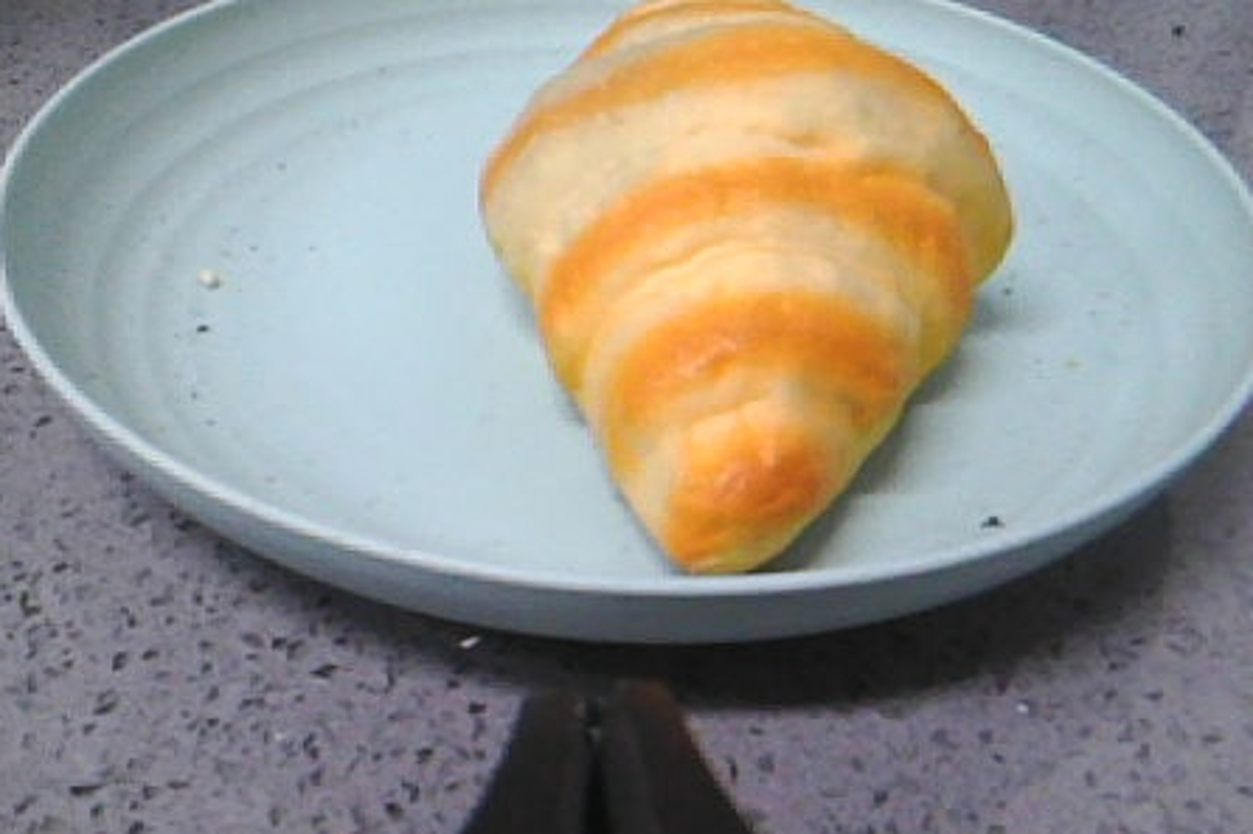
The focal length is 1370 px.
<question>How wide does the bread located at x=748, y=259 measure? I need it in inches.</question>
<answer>Around 2.9 in</answer>
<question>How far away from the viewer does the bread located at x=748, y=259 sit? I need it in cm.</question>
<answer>Around 18.8 cm</answer>
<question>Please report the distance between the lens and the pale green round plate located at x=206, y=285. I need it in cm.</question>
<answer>Around 23.6 cm</answer>
